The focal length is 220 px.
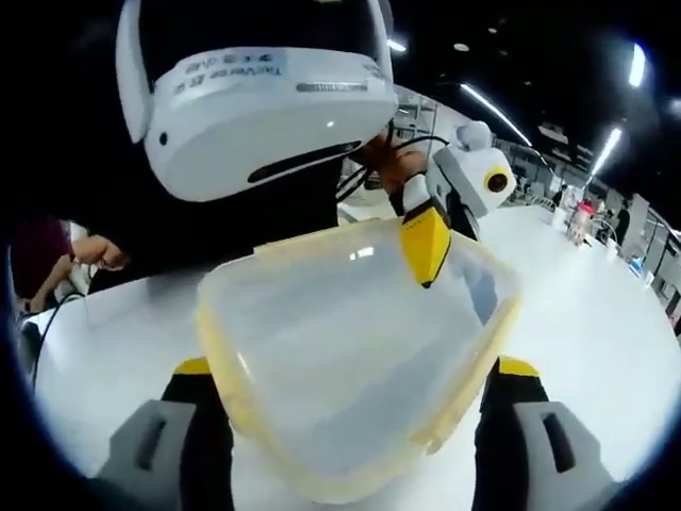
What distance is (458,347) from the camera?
0.581 ft

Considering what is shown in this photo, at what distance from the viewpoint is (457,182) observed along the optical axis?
18.6cm

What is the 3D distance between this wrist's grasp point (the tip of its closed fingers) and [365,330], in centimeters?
6.5

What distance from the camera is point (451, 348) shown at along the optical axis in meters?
0.177

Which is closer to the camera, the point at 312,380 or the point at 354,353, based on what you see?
the point at 312,380

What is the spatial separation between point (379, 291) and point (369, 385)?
11.3 centimetres

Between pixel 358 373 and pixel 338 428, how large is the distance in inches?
1.88

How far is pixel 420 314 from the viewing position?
0.213m

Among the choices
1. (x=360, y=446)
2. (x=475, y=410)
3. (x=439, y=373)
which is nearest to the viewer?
(x=360, y=446)

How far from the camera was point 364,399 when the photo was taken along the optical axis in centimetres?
13.4

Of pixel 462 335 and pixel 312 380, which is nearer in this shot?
pixel 312 380

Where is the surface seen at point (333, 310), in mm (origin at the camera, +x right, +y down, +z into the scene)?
(-19, 49, 210)

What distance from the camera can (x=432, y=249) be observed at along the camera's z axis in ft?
0.409

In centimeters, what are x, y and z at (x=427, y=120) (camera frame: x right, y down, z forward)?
(151.9, -284.6, 379.7)

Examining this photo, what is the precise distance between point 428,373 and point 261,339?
0.457 feet

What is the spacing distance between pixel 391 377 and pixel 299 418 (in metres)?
0.075

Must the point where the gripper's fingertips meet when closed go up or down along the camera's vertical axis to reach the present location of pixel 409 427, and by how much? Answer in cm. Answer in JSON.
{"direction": "down", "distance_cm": 5.7}

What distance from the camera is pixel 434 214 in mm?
135

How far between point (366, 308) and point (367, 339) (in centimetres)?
3.9

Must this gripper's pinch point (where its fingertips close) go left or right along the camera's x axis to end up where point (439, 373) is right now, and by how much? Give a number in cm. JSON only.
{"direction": "right", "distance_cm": 5.9}

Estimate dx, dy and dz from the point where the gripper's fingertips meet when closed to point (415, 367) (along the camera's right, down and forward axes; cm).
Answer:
(3.9, 3.2, 3.3)

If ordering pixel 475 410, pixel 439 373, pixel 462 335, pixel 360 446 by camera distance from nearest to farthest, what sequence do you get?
pixel 360 446 < pixel 475 410 < pixel 439 373 < pixel 462 335

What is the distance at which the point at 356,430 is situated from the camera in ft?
0.372

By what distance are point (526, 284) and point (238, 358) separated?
15.55 inches

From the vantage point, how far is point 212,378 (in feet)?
0.237

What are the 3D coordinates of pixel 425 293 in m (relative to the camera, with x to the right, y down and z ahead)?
(0.081, 0.038, 0.242)
